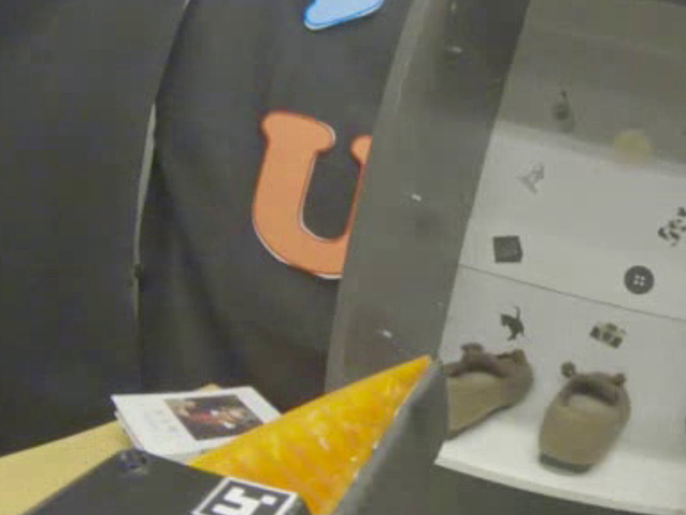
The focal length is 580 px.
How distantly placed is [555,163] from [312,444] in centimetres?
65.1

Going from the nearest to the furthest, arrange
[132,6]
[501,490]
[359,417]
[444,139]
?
[359,417] → [444,139] → [501,490] → [132,6]

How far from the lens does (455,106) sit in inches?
23.33

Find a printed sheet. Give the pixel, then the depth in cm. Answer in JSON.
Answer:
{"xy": [195, 417], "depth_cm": 89.5}

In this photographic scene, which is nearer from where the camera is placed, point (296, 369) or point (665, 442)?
point (665, 442)

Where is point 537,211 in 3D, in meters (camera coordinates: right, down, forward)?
(0.243, -0.066, 0.701)

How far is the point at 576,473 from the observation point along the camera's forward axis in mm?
541

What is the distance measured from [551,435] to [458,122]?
15.86 inches

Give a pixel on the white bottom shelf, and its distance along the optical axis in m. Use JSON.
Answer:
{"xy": [572, 471], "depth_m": 0.543}

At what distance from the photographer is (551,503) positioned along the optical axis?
746 millimetres

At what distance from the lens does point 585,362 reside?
27.43 inches

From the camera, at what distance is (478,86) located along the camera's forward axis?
0.629 meters

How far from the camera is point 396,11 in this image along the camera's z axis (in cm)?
96.5

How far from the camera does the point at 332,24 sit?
3.337ft

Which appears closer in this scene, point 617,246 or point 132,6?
point 617,246

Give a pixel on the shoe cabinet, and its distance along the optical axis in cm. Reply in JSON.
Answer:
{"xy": [430, 82], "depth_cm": 52.5}

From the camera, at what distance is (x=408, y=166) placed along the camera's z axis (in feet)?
1.792

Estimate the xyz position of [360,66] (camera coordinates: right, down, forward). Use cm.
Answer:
(1.7, -38.3, 100.2)

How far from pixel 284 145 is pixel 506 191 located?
502 mm

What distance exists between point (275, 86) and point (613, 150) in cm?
67.5
